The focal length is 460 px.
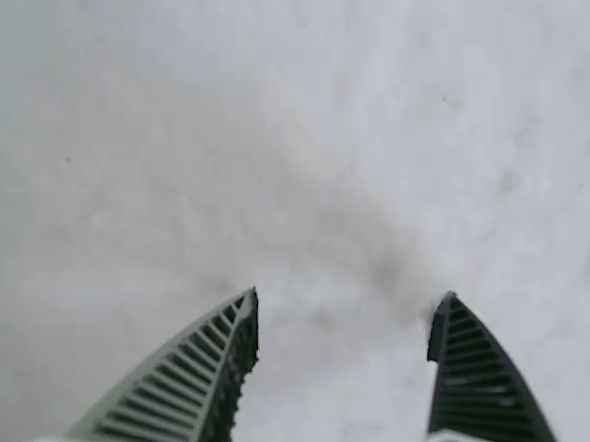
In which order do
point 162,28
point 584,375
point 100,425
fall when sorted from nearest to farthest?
point 100,425 → point 162,28 → point 584,375

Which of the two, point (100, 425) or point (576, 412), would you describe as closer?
point (100, 425)

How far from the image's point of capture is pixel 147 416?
0.265ft

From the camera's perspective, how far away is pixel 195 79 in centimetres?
11.8

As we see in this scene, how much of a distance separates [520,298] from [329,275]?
0.178 ft

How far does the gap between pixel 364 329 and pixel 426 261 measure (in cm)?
2.7

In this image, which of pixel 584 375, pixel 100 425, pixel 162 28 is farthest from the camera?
pixel 584 375

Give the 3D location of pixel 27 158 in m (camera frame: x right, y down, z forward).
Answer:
(-0.073, -0.017, 0.124)

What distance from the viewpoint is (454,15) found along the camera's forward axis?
0.372 ft

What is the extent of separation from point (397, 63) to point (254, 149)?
0.139 feet

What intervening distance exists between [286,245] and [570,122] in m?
0.08

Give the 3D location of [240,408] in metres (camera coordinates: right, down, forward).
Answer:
(-0.017, 0.058, 0.142)

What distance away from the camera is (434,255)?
12.8 centimetres

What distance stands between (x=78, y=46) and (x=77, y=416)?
4.38 inches

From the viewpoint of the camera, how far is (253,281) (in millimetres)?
132

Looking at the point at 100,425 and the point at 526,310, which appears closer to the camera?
the point at 100,425

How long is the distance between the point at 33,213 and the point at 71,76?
0.131 feet

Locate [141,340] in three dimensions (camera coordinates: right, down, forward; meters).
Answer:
(-0.046, 0.036, 0.137)

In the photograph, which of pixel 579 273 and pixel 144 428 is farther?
pixel 579 273

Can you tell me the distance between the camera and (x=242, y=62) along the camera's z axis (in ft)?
0.38

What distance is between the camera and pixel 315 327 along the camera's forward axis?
135 mm

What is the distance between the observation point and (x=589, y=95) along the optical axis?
11.7 centimetres

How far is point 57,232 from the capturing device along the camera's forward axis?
129 mm
